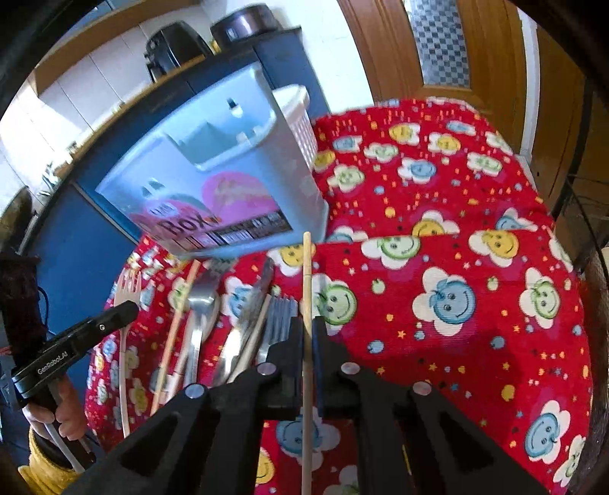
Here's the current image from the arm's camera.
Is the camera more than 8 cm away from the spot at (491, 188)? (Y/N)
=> Y
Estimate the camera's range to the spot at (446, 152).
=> 19.1 cm
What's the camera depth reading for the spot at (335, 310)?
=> 14.4 cm
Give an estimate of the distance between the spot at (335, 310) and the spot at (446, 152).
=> 19.9 cm
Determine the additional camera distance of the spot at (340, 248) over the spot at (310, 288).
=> 2.5 cm
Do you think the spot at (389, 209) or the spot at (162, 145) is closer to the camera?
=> the spot at (162, 145)
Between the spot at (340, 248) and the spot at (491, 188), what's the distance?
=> 15.0 cm
